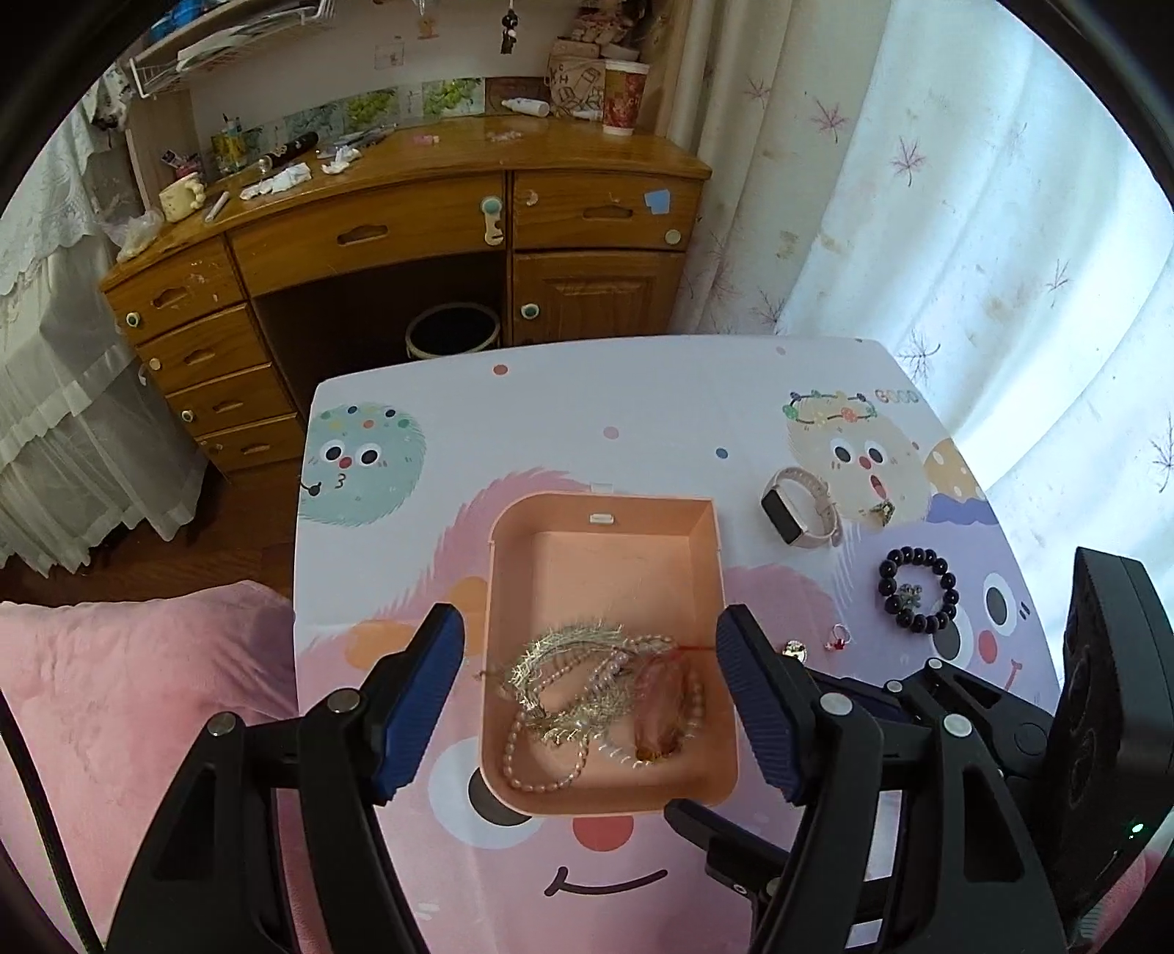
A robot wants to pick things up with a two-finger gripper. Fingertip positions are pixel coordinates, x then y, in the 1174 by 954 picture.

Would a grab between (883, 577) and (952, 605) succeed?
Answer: No

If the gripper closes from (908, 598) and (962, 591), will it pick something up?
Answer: No

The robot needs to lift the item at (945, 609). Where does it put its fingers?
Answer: [[902, 545], [928, 643]]

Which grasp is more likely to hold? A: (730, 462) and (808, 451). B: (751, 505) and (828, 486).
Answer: B

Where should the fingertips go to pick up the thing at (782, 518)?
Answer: [[762, 470], [839, 547]]

